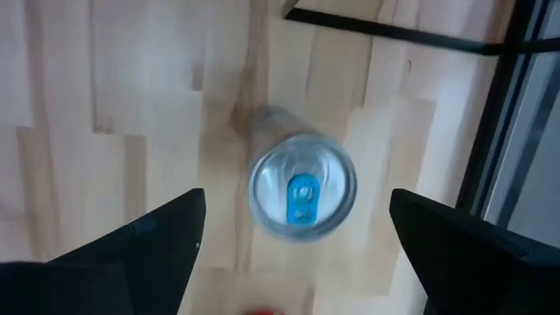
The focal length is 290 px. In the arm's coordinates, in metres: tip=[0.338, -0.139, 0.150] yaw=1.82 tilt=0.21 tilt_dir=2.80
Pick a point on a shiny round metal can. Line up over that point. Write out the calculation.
Shiny round metal can: pixel (302, 178)
Where the gripper would land: (294, 184)
Gap right in the picture ≈ 0.004 m
Gap up in the picture ≈ 0.002 m
Picture right, in the arm's axes = (cos(yaw), sin(yaw)) = (cos(1.82), sin(1.82)) = (-0.247, 0.969)
Picture up, in the arm's axes = (-sin(yaw), cos(yaw)) = (-0.969, -0.247)
Move = gap right · picture right + gap up · picture up = 0.004 · (-0.247, 0.969) + 0.002 · (-0.969, -0.247) = (-0.003, 0.003) m
Target = tip + move = (0.338, -0.139) + (-0.003, 0.003) = (0.335, -0.136) m
Length of the move = √((-0.003)² + 0.003²) = 0.004 m
Lined up before the move (within 0.02 m)? 0.004 < 0.02, so yes
